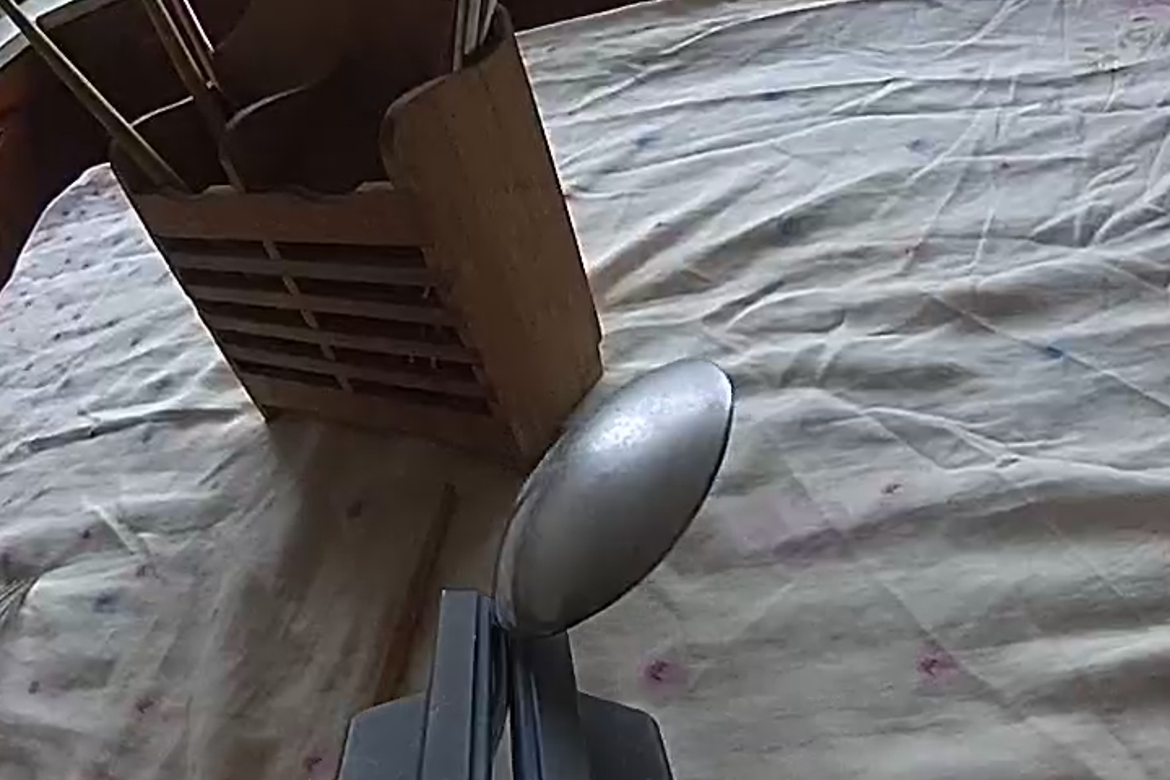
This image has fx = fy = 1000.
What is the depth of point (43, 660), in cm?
34.9
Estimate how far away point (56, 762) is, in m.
0.31
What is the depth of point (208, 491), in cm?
40.0
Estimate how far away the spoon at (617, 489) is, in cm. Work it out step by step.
Actual size ≈ 3.8 cm
Edge pixels: (512, 629), (714, 364)
Apparent size = √((714 - 512)² + (629 - 364)²) = 333 px
Distance = focal length · actual size / apparent size = 1000 · 3.8 / 333 = 11.4 cm
